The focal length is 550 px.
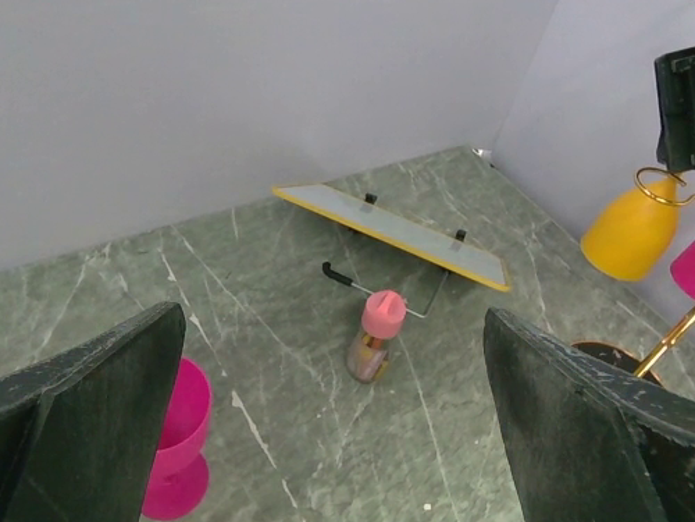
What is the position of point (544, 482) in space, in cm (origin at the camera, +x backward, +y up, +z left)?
(-11.1, -4.5, -4.0)

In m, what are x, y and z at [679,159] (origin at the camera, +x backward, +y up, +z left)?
(-0.469, 0.088, -0.286)

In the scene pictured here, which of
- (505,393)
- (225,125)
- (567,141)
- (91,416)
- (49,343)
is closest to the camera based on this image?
(91,416)

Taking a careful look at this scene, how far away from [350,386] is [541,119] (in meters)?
0.58

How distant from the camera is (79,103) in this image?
1.833ft

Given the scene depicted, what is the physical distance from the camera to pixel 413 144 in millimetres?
927

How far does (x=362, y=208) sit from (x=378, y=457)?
33.0 cm

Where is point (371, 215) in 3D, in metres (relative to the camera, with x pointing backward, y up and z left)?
(-0.729, 0.061, -0.032)

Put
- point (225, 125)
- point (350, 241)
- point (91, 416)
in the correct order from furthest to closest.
point (350, 241)
point (225, 125)
point (91, 416)

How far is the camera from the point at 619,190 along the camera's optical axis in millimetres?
846

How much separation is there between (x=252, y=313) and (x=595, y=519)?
60.6 cm

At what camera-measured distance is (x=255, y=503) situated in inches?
20.71

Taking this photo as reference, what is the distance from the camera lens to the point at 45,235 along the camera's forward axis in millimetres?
652

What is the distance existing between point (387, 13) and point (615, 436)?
2.289ft

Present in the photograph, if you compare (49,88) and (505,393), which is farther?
(49,88)

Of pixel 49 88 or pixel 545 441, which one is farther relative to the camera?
pixel 49 88

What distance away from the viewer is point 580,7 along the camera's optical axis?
80.6cm

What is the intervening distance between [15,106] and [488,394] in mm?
601

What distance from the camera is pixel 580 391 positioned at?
9.6cm

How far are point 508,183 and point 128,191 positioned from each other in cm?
62.9

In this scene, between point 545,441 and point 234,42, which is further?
point 234,42

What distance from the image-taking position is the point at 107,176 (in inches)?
25.23

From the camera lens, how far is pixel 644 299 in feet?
2.83
